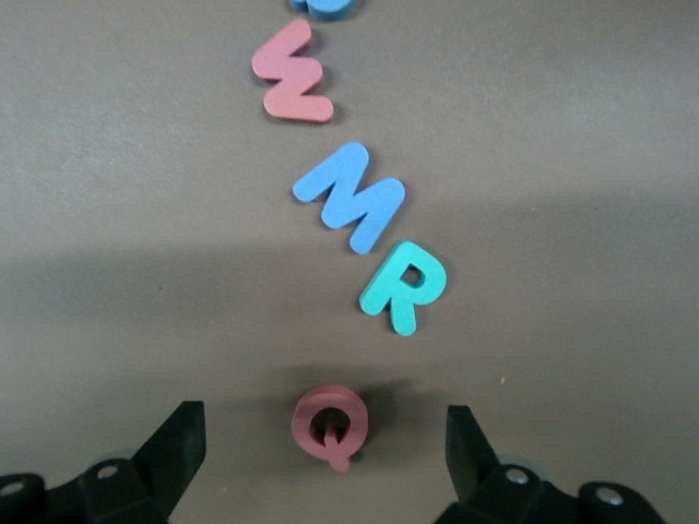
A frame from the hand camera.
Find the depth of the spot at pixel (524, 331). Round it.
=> 18 centimeters
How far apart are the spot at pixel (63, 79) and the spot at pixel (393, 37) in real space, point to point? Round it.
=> 13 centimeters
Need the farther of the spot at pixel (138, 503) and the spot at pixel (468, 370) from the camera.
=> the spot at pixel (468, 370)
